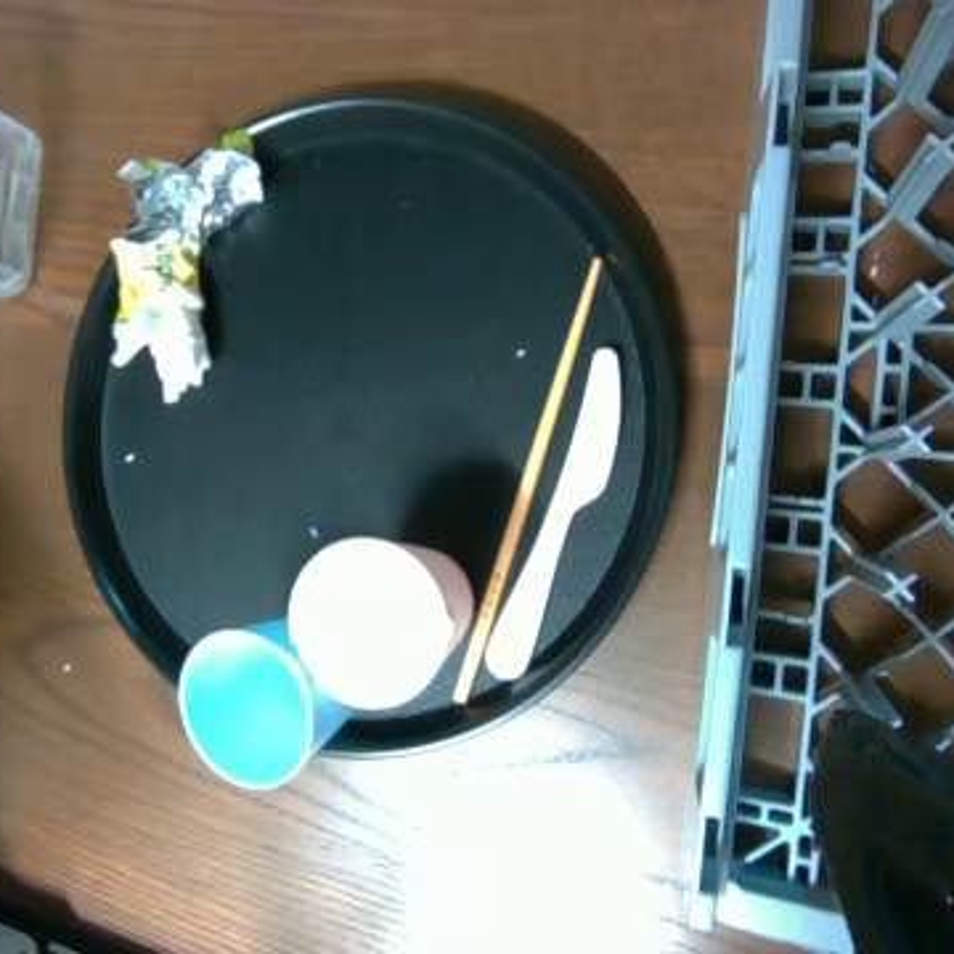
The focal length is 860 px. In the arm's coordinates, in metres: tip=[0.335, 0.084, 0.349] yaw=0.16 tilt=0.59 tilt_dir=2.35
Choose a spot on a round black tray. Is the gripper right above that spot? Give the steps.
Round black tray: pixel (393, 279)
Going straight down, the gripper lands at: (638, 573)
Error right in the picture ≈ -0.130 m
Error up in the picture ≈ 0.158 m
Picture right, in the arm's axes = (cos(yaw), sin(yaw)) = (cos(0.16), sin(0.16)) = (0.987, 0.159)
Picture up, in the arm's axes = (-sin(yaw), cos(yaw)) = (-0.159, 0.987)
Move = error right × picture right + error up × picture up = -0.130 × (0.987, 0.159) + 0.158 × (-0.159, 0.987) = (-0.153, 0.135) m
Target = tip + move = (0.335, 0.084) + (-0.153, 0.135) = (0.182, 0.219) m
Distance to move = √((-0.153)² + 0.135²) = 0.204 m
Lined up (within 0.02 m)? 0.204 ≥ 0.02, so no
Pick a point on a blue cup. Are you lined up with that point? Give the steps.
Blue cup: pixel (263, 719)
Going straight down, the gripper lands at: (638, 573)
Error right in the picture ≈ -0.174 m
Error up in the picture ≈ -0.073 m
Picture right, in the arm's axes = (cos(yaw), sin(yaw)) = (cos(0.16), sin(0.16)) = (0.987, 0.159)
Picture up, in the arm's axes = (-sin(yaw), cos(yaw)) = (-0.159, 0.987)
Move = error right × picture right + error up × picture up = -0.174 × (0.987, 0.159) + (-0.073) × (-0.159, 0.987) = (-0.160, -0.100) m
Target = tip + move = (0.335, 0.084) + (-0.160, -0.100) = (0.175, -0.016) m
Distance to move = √((-0.160)² + (-0.100)²) = 0.189 m
Lined up (within 0.02 m)? 0.189 ≥ 0.02, so no
